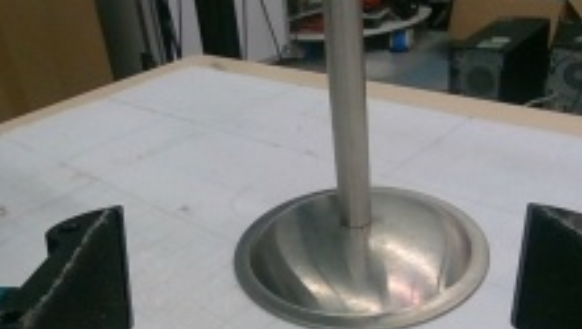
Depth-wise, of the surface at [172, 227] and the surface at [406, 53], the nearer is the surface at [172, 227].
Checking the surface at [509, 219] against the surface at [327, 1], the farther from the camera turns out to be the surface at [509, 219].
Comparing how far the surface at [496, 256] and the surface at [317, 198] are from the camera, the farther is the surface at [317, 198].
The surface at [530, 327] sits 10.2 centimeters from the camera.
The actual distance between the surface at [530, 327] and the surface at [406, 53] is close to 314.0 centimeters.
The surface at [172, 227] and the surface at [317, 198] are 10.1 centimeters apart.
